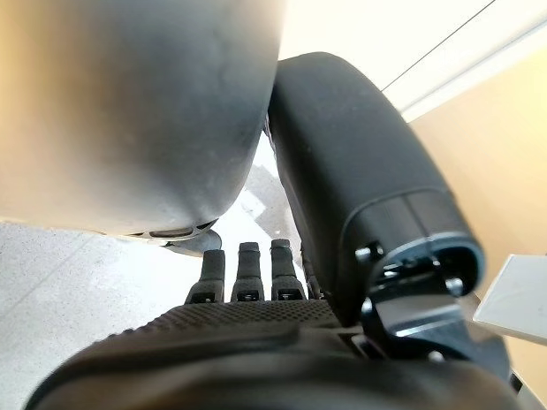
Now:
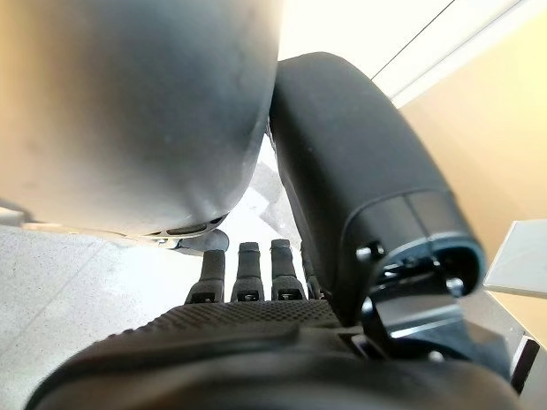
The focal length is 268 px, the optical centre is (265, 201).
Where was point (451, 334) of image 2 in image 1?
on the gripper
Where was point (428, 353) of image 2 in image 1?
on the gripper
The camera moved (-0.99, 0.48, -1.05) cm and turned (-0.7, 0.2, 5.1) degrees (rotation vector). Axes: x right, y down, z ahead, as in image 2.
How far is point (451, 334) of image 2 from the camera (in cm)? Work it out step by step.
Match in image 1: it moves with the camera, so can't triangulate
Depth by eye ≈ 4.4 cm
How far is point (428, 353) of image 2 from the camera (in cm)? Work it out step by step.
Match in image 1: it moves with the camera, so can't triangulate
Depth by eye ≈ 4.5 cm
